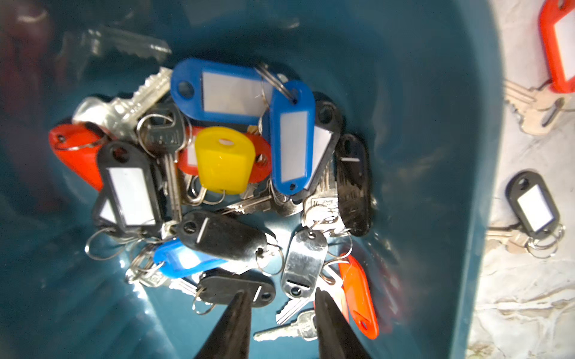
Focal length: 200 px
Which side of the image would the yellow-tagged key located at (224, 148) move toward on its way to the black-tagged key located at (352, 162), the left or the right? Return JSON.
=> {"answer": "right"}
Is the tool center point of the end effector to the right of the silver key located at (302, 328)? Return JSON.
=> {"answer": false}
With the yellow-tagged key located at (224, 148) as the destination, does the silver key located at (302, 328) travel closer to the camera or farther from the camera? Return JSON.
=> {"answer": "closer"}
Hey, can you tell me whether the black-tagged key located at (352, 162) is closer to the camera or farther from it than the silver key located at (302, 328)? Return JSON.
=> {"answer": "closer"}
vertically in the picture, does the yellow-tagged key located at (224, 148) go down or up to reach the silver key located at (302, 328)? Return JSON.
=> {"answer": "down"}
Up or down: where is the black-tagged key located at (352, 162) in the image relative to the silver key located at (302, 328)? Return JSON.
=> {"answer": "up"}
